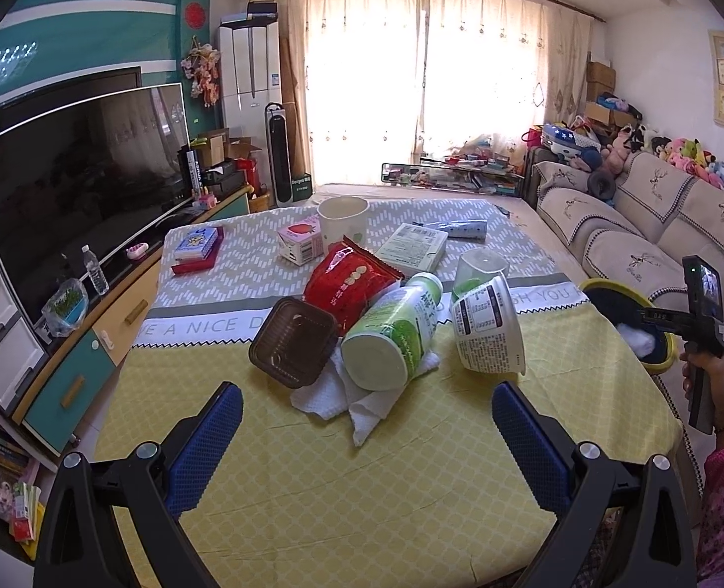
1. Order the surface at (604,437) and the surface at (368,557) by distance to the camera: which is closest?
The surface at (368,557)
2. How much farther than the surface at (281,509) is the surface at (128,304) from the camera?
93.2 centimeters
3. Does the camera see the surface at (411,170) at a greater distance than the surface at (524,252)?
Yes
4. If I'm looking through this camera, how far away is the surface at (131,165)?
125.0 centimeters
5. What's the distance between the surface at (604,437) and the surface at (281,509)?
27.6 centimeters
